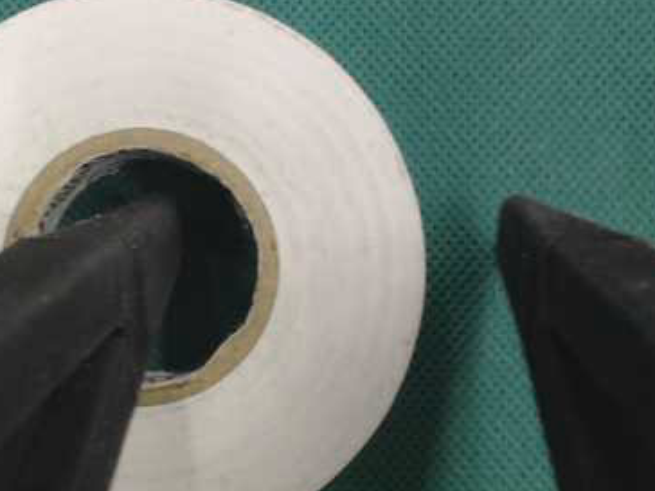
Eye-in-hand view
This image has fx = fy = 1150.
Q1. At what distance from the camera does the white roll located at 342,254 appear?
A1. 0.152 metres

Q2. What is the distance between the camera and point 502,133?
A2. 0.174 metres

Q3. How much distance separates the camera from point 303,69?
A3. 0.151 metres

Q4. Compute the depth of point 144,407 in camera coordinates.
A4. 0.150 metres

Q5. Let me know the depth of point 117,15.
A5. 0.149 metres

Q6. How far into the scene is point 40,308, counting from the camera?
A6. 0.118 metres

